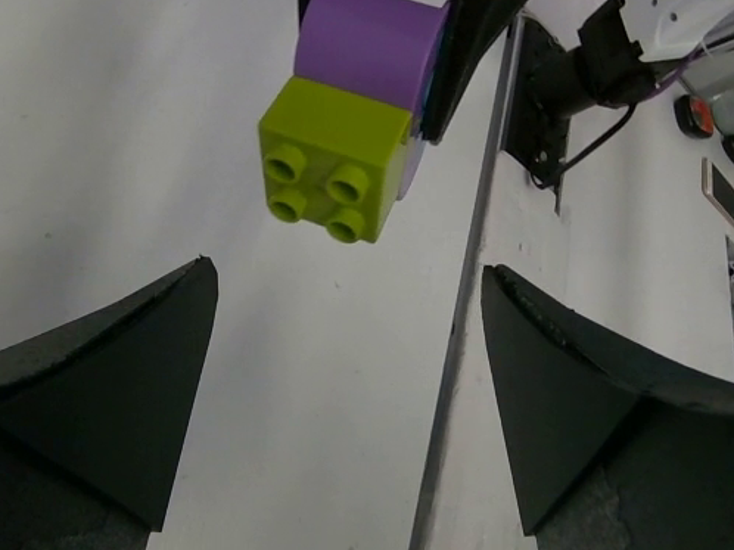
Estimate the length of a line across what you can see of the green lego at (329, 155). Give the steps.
Physical span ≈ 3.2 cm
Endpoints: (308, 219), (350, 93)
Apparent span = √((350 − 308)² + (219 − 93)²) = 133 px
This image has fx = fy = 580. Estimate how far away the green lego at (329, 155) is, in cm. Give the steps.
Depth = focal length × physical span ÷ apparent span = 580 × 3.2 ÷ 133 = 14.0 cm
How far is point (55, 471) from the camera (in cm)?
7.7
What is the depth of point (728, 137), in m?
0.977
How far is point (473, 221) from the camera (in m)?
0.505
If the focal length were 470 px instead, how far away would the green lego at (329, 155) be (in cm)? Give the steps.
Depth = focal length × physical span ÷ apparent span = 470 × 3.2 ÷ 133 = 11.3 cm
